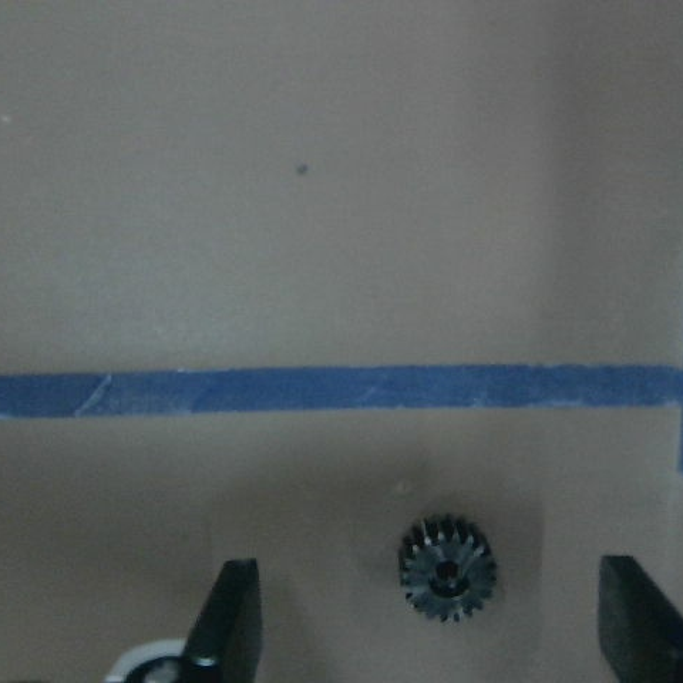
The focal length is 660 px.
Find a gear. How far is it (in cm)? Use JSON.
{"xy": [448, 568], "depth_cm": 15.4}
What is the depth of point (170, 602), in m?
0.158
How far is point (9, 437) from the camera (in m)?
0.150
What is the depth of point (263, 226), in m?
0.145
